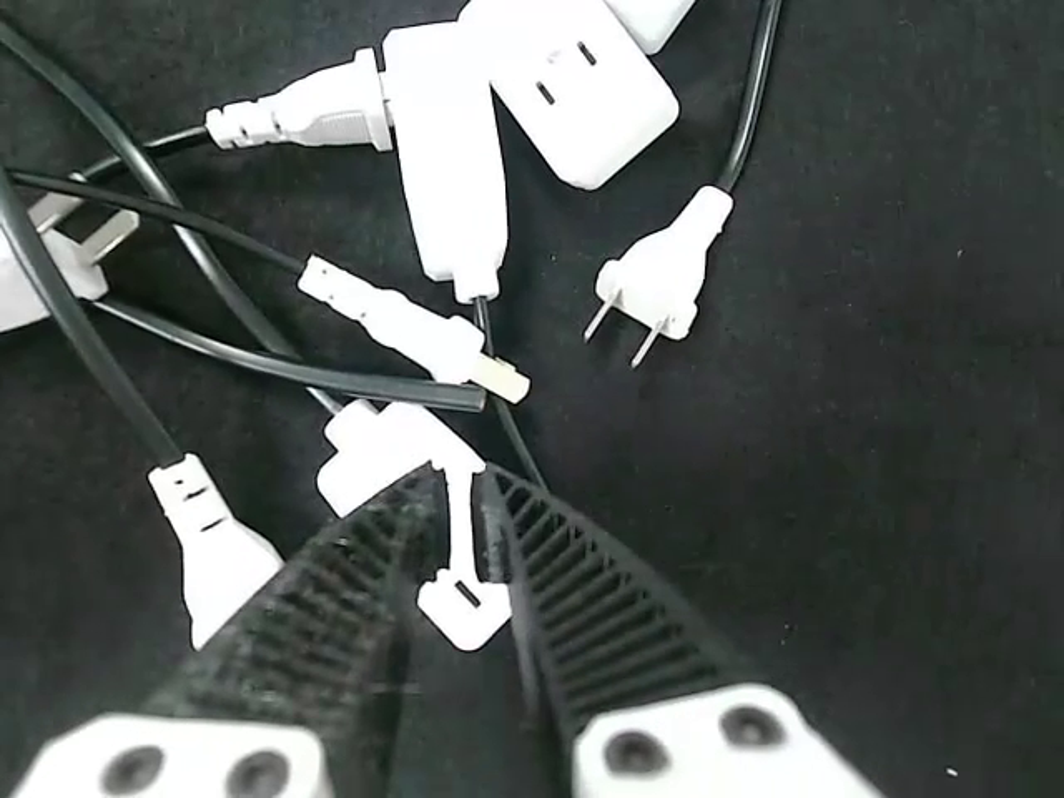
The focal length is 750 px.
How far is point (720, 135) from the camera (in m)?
0.194
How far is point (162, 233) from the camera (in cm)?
17.4
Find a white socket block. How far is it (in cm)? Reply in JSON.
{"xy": [574, 75], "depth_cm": 16.8}
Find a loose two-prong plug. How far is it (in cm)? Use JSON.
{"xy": [665, 288], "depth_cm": 17.4}
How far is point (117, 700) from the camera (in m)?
0.163
